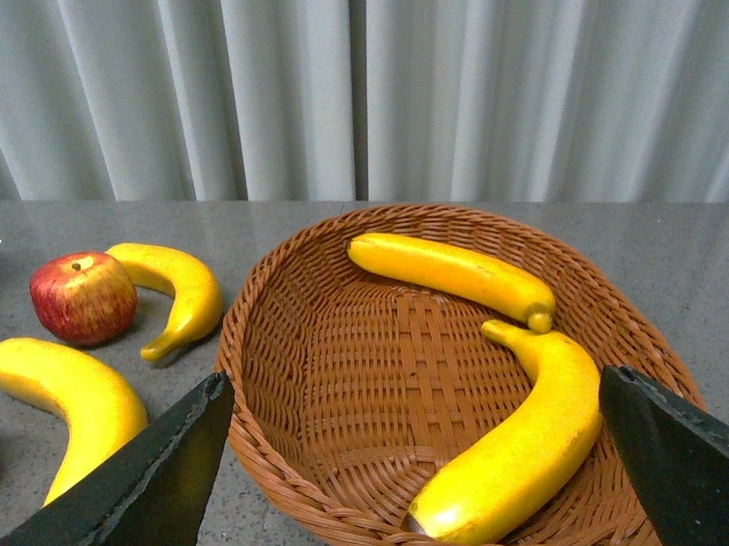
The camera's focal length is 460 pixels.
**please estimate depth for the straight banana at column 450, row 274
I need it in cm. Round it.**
38 cm.

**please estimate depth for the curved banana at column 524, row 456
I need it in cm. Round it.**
22 cm.

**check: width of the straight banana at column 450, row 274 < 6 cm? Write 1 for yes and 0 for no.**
1

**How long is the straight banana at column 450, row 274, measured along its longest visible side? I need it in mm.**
176 mm.

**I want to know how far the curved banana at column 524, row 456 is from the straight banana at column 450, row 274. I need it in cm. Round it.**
19 cm.

